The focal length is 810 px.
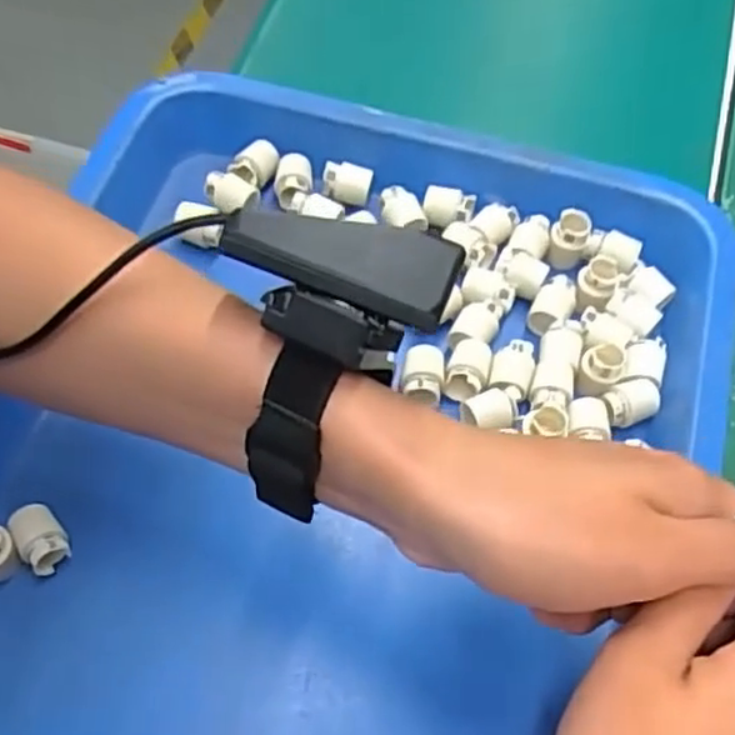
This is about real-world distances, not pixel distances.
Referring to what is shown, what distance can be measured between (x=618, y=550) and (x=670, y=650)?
0.040 m

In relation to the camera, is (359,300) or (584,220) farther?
(584,220)

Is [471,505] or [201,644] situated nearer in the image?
[471,505]

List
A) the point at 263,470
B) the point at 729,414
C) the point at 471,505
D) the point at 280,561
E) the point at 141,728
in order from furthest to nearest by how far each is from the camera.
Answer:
the point at 729,414 → the point at 280,561 → the point at 141,728 → the point at 263,470 → the point at 471,505

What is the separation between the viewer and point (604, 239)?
1.538 feet

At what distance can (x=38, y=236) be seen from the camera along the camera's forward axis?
11.02 inches

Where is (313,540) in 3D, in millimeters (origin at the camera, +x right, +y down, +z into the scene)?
(-26, 81, 367)

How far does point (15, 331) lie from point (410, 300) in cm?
14.0

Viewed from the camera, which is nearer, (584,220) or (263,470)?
(263,470)

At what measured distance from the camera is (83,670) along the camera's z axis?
0.330 meters

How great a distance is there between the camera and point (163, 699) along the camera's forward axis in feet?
1.073

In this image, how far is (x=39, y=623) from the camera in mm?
340

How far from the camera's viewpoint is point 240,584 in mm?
359

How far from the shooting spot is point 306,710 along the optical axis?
0.328m

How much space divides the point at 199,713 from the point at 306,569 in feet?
0.261

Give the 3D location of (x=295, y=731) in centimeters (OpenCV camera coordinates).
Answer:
(-3.0, 15.4, 32.2)

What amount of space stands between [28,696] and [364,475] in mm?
192

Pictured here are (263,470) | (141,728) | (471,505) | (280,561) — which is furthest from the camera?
(280,561)

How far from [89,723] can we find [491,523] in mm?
201

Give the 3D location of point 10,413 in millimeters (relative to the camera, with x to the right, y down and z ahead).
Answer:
(-164, 22, 366)

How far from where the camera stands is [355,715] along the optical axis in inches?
12.87

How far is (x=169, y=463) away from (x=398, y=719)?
156 millimetres

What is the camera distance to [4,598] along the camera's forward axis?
1.121 ft
